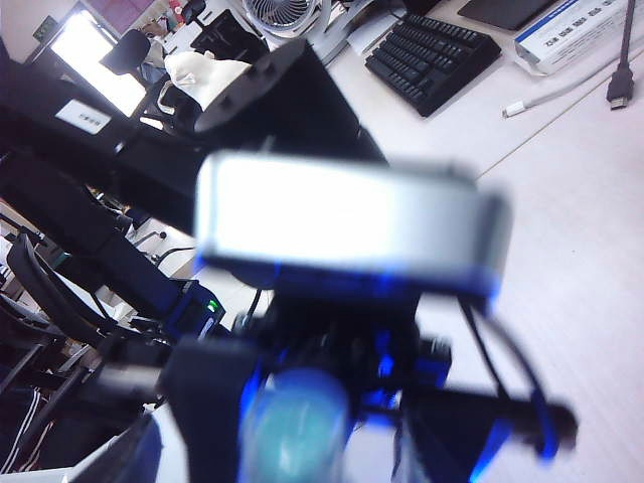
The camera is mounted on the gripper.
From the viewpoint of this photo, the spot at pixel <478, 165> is 0.52 m away.
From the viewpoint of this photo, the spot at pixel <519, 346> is 0.34 m away.
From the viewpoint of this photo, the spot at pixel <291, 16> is 1.17 m away.
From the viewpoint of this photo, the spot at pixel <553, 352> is 0.32 m away.
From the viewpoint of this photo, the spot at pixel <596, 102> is 0.46 m away.
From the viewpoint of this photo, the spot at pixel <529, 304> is 0.36 m away.
